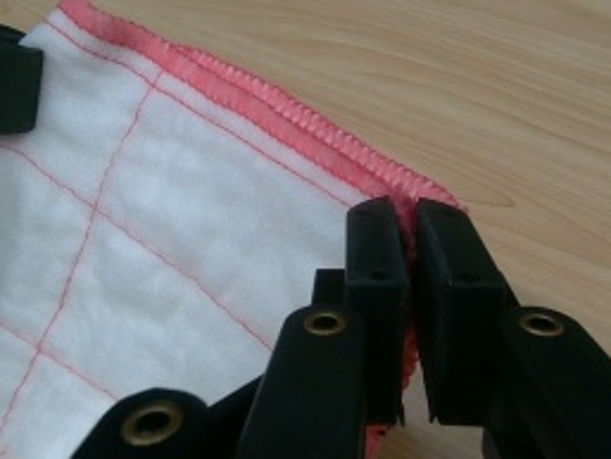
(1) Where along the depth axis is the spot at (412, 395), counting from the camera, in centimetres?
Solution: 16.8 centimetres.
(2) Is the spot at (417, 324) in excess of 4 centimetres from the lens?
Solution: Yes.
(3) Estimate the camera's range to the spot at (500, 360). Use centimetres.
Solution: 6.9 centimetres.
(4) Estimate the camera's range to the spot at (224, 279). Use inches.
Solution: 4.6 inches.
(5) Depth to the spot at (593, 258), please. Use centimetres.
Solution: 18.9 centimetres.
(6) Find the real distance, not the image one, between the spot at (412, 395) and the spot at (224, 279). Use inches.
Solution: 3.4 inches.
